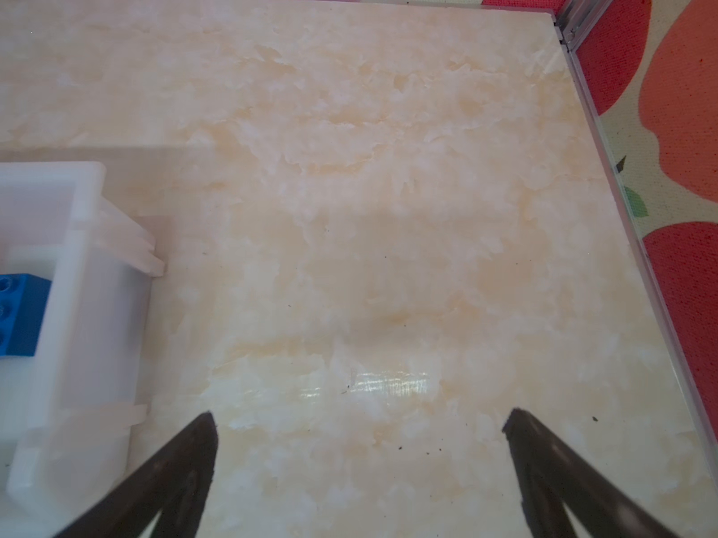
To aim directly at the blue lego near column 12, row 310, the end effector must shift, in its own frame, down.
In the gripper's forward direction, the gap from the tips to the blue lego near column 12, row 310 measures 9.3 cm.
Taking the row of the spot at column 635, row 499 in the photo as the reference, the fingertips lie above it.
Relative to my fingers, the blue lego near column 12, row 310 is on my left.
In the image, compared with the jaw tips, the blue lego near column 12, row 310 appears higher.
